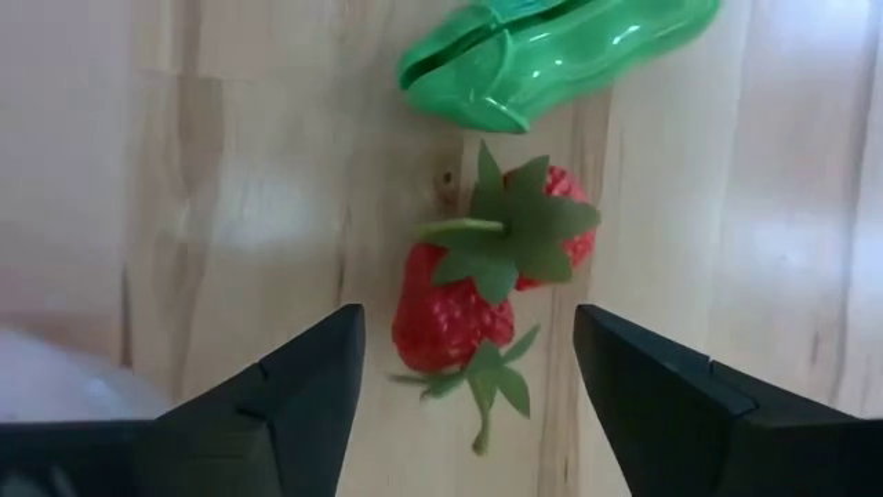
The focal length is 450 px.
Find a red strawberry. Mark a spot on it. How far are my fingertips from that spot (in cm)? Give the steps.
Where the fingertips would meet: pixel (483, 322), depth ~ 10.9 cm
Red strawberry: pixel (446, 318), depth ~ 11.4 cm
Forward = object depth - fingertip depth = 11.4 - 10.9 = 0.5 cm
Right of the fingertips ~ -0.9 cm
Down from the fingertips ~ 0.0 cm
Distance = sqrt(forward**2 + right**2 + down**2) = sqrt(0.5**2 + (-0.9)**2 + 0.0**2) = 1.0 cm
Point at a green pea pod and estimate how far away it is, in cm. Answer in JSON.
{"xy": [516, 54], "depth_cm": 10.5}
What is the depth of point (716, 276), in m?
0.151
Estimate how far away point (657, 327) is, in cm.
14.9
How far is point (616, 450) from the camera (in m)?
0.090
